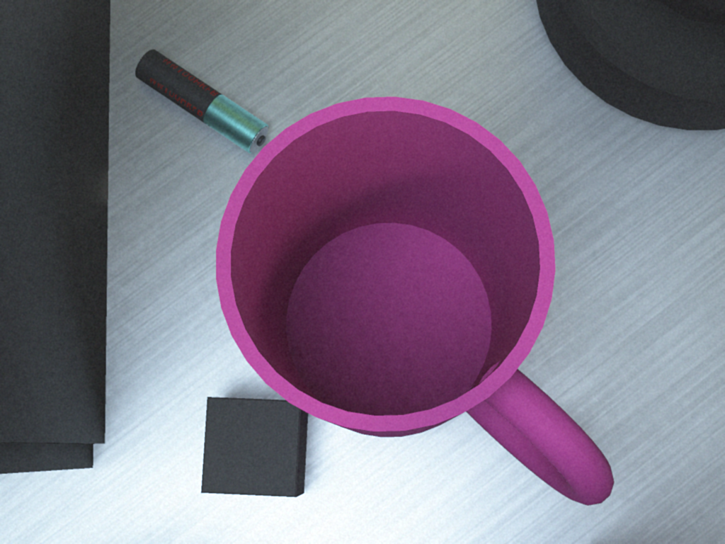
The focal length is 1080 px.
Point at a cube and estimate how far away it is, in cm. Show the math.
Position in the image: (254, 448)
Endpoints: (252, 495), (257, 399)
Apparent span = sqrt((257 - 252)**2 + (495 - 399)**2) = 96 px
Physical span ~ 2.6 cm
Depth = focal length * physical span / apparent span = 1080 * 2.6 / 96 = 29.2 cm
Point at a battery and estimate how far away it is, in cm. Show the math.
Position in the image: (202, 100)
Endpoints: (192, 114), (211, 87)
Apparent span = sqrt((211 - 192)**2 + (114 - 87)**2) = 33 px
Physical span ~ 1.0 cm
Depth = focal length * physical span / apparent span = 1080 * 1.0 / 33 = 32.7 cm
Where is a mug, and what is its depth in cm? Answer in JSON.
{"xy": [401, 282], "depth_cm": 32.3}
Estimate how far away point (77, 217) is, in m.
0.301
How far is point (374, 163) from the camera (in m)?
0.258
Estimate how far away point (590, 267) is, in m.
0.326
